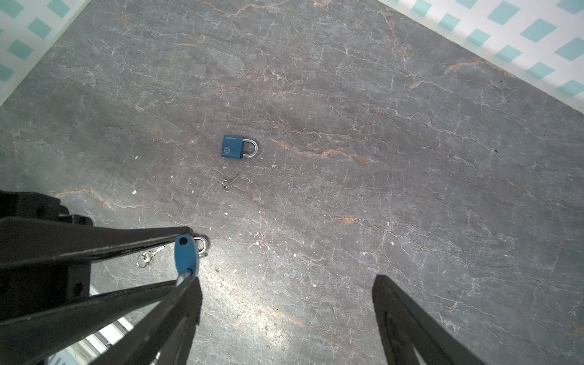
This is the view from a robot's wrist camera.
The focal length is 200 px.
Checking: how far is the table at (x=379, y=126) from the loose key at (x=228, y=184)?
28.4 centimetres
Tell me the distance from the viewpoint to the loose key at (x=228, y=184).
35.9 centimetres
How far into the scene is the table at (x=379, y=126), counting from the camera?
36.4 centimetres
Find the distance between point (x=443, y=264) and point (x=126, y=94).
63.2 centimetres
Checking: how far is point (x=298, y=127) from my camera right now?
37.2 centimetres
